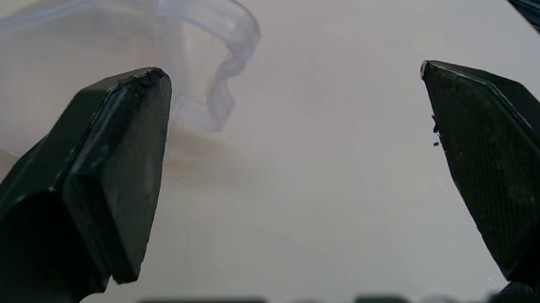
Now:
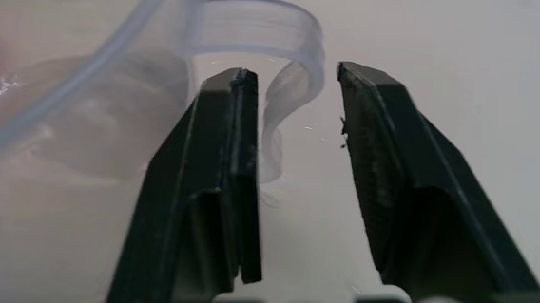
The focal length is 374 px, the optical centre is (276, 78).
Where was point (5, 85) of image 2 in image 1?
out of view
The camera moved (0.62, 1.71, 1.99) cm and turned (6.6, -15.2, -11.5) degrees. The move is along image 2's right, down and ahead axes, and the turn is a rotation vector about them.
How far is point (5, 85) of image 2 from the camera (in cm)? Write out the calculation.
Same point in image 1: out of view, so can't triangulate
Depth ≈ 13.8 cm
